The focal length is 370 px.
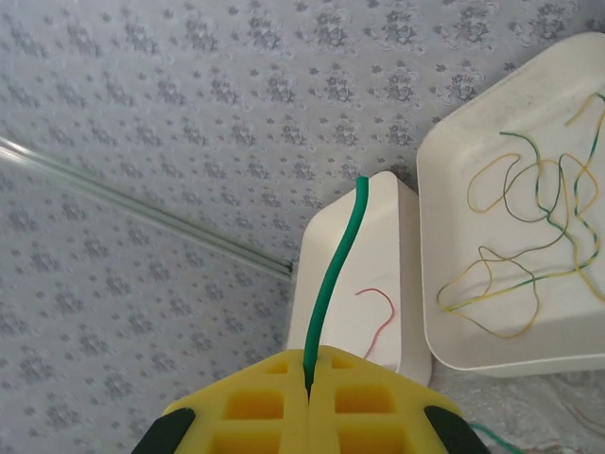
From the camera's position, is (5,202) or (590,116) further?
(5,202)

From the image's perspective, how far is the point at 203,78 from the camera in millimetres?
547

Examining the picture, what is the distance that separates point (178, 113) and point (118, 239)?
0.316 meters

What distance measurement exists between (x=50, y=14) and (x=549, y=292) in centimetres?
71.0

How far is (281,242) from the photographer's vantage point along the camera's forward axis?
2.945 ft

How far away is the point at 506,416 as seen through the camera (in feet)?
1.276

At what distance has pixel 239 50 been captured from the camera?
1.657 feet

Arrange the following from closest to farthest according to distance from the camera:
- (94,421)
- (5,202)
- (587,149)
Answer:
(587,149) → (94,421) → (5,202)

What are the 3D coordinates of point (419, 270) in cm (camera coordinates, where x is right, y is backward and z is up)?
(16.4, -52.5, -6.2)

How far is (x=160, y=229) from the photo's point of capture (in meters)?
0.825

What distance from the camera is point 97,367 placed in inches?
25.39

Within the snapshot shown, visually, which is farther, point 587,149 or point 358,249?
point 358,249

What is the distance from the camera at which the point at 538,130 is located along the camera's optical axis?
49.4 centimetres

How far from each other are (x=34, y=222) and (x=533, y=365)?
801 millimetres

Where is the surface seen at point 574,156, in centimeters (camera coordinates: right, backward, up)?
(32.5, -43.8, 8.5)

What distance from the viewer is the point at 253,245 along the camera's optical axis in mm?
923

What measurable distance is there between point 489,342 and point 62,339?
0.667 metres
